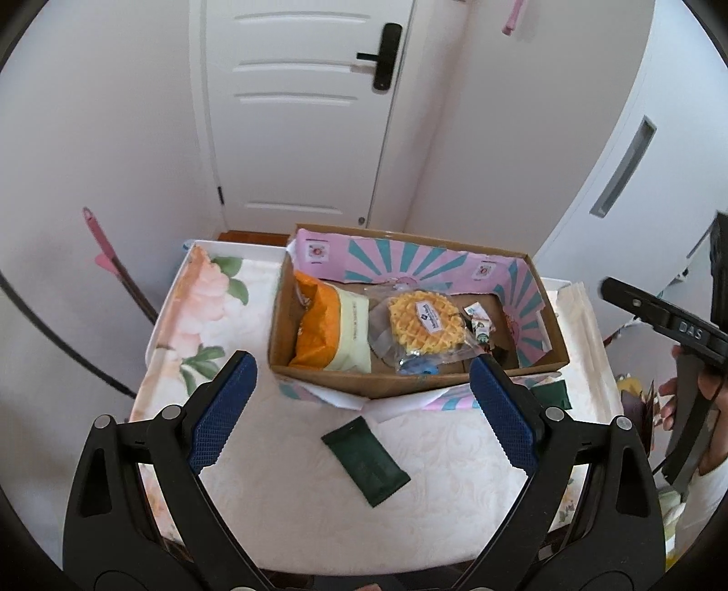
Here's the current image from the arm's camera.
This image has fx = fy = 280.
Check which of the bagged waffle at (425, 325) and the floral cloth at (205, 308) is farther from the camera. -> The floral cloth.
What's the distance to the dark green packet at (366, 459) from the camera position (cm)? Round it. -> 25 cm.
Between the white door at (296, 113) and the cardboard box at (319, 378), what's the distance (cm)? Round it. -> 104 cm.
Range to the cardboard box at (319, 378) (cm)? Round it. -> 21 cm.
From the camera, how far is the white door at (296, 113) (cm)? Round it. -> 93 cm.
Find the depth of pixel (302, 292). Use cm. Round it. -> 31 cm.
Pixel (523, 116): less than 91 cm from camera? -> Yes.
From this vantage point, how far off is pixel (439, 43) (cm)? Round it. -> 70 cm.
